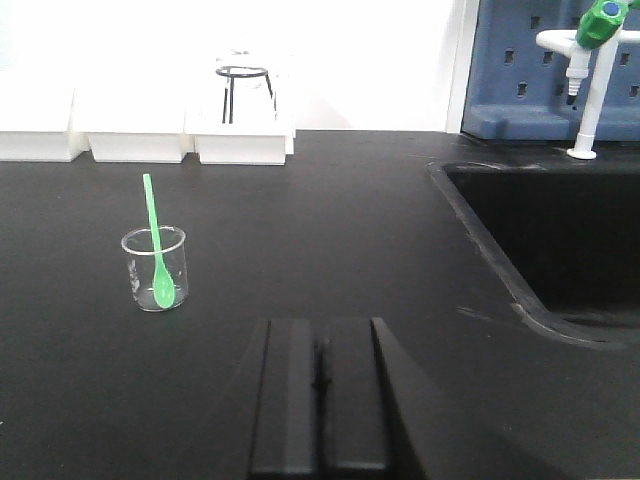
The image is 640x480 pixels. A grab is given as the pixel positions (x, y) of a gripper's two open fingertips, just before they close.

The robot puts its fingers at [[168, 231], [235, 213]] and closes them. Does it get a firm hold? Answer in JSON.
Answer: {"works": false, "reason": "slips"}

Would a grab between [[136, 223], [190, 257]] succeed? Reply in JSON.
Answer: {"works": true}

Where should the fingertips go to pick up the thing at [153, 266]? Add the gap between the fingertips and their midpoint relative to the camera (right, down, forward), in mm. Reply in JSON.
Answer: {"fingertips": [[102, 252], [208, 243]], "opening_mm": 86, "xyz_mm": [-140, 19, 426]}

